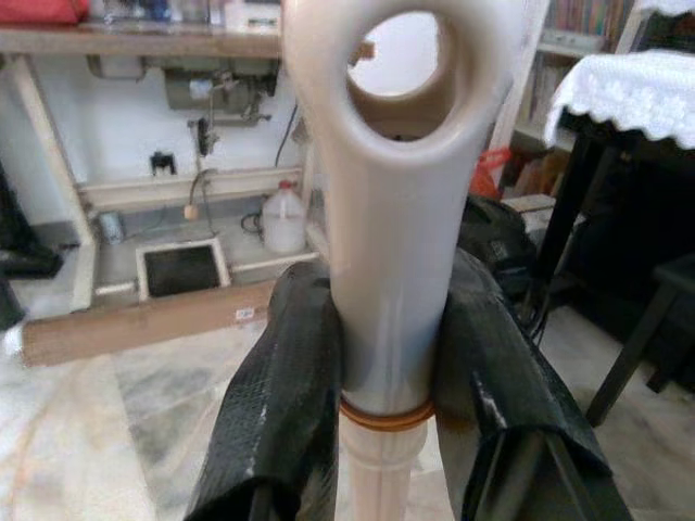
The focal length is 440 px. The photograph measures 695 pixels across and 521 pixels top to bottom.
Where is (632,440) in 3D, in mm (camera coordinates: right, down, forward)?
(655, 423, 1030)

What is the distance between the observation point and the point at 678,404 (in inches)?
44.69

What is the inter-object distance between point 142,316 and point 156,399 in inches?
9.00

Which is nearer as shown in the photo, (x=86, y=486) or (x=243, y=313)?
(x=86, y=486)

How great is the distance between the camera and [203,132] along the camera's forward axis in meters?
1.068

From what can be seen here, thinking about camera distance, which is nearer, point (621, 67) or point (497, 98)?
point (497, 98)

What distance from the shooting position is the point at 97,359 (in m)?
1.118

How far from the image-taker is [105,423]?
0.975 metres

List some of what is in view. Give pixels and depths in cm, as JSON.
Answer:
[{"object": "broom handle", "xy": [393, 216], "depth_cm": 6.3}]

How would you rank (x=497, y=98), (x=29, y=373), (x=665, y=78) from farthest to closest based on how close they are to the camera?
(x=29, y=373) → (x=665, y=78) → (x=497, y=98)

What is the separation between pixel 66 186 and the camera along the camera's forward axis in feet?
4.117

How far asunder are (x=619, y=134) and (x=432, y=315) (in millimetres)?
1048

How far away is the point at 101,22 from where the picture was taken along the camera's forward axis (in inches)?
39.74

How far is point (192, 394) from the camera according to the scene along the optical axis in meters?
1.054

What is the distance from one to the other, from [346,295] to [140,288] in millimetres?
1322

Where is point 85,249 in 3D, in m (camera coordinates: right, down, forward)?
(-0.831, -0.030, 1.380)

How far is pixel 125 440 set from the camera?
37.32 inches
